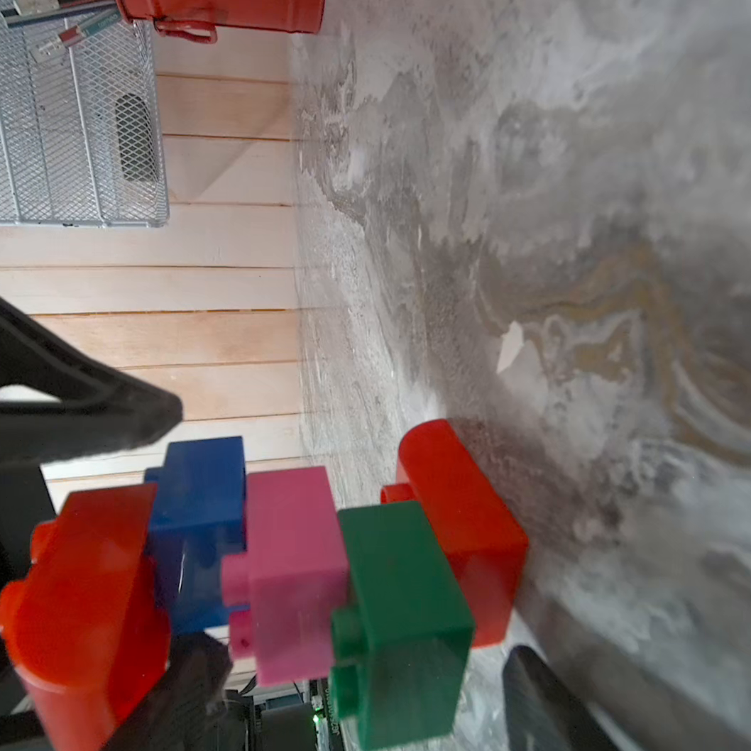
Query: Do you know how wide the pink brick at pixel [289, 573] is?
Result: ~0.9 inches
